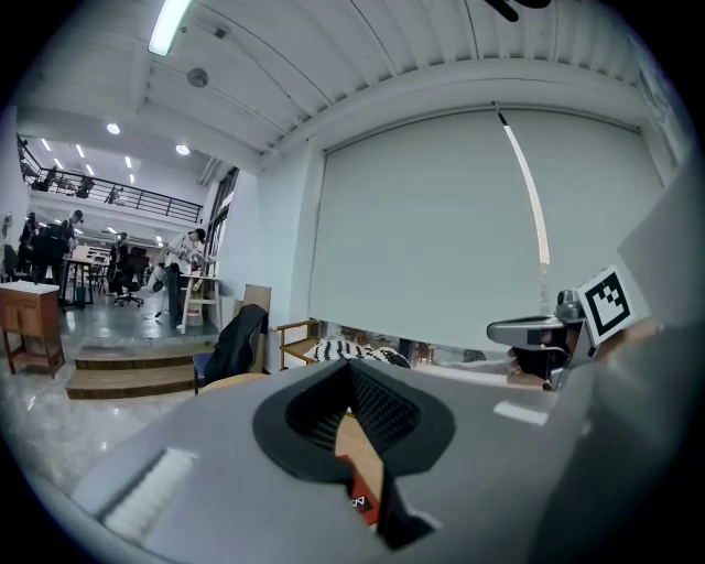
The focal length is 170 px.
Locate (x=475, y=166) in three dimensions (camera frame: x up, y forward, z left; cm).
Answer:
(75.8, 84.3, -87.7)

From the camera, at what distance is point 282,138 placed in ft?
5.706

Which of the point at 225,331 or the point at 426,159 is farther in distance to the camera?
the point at 225,331

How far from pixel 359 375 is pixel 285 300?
1447 mm

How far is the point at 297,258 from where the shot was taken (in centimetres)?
144.2

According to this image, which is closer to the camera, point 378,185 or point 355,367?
point 355,367

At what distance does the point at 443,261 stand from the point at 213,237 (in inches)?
234.57

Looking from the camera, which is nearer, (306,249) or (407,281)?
(407,281)

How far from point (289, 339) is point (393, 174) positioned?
170.8 centimetres

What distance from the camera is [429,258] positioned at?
3.289 feet

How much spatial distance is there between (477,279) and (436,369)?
0.728 meters

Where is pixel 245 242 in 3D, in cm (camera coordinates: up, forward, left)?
(48.3, 208.3, 141.2)

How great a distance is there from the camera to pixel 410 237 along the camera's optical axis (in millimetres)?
1081

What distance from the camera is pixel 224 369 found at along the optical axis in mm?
881

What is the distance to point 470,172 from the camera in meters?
0.862

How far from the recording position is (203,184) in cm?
468.9

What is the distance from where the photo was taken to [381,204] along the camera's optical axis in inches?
48.22
